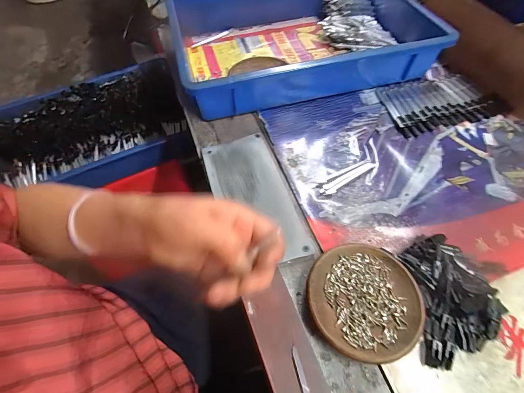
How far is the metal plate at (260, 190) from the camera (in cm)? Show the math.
Edge pixels: (228, 142), (285, 262)
Actual span ~ 17.6 cm
Span in the image = sqrt((285 - 228)**2 + (262 - 142)**2) = 133 px
Focal length ~ 280 px
Depth = focal length * actual span / span in the image = 280 * 17.6 / 133 = 37.1 cm
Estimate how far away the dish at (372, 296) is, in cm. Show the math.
Edge pixels: (365, 244), (365, 363)
Actual span ~ 12.5 cm
Span in the image = 363 - 244 = 119 px
Depth = focal length * actual span / span in the image = 280 * 12.5 / 119 = 29.4 cm
